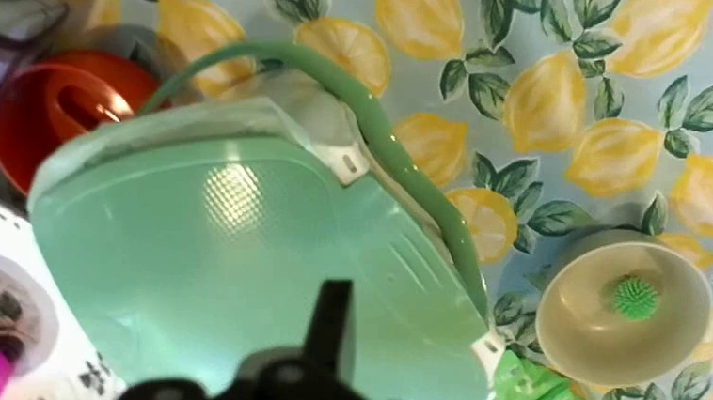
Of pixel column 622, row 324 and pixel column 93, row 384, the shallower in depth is pixel column 622, row 324.
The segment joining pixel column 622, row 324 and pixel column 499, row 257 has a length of 5.0 inches.
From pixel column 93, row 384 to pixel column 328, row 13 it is 17.2 inches.
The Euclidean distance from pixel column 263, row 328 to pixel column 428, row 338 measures 3.6 inches.
